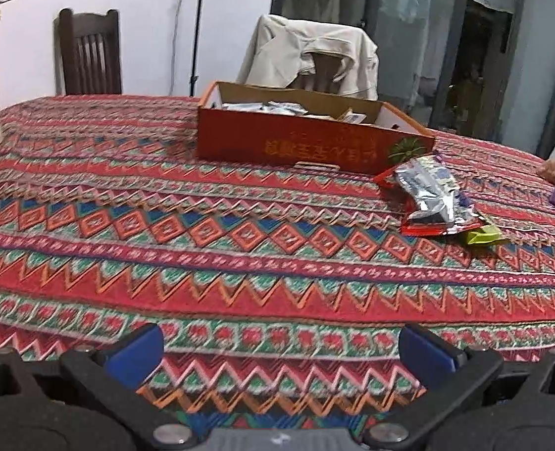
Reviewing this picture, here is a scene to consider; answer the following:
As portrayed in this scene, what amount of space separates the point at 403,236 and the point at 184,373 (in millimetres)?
257

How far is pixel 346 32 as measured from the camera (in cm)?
129.8

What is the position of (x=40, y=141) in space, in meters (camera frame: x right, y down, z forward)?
(-0.365, -0.132, 0.477)

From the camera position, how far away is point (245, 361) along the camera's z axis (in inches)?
8.23

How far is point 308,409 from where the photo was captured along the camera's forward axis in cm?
18.3

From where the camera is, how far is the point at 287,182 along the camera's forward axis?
440mm

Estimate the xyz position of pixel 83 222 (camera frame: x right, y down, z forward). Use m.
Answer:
(-0.180, -0.004, 0.310)

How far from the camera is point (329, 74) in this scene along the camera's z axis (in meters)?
1.375

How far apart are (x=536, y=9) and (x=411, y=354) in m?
2.877

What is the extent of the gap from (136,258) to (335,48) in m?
1.303

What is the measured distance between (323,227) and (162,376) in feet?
0.713

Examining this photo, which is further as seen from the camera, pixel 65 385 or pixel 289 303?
pixel 289 303

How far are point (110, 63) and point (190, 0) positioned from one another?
0.782 meters

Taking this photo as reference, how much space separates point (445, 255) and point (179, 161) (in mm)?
334

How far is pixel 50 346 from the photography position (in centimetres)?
19.0

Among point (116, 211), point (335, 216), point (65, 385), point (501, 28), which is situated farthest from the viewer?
point (501, 28)

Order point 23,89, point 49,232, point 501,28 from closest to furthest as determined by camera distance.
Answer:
point 49,232
point 23,89
point 501,28

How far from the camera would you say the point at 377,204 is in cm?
41.9

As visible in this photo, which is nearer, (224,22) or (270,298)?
(270,298)

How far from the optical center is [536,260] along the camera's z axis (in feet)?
1.168

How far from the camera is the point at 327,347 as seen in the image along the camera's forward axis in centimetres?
22.5

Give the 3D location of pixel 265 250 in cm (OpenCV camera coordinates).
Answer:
(-1.0, 2.1, 31.1)

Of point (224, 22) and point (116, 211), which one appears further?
point (224, 22)
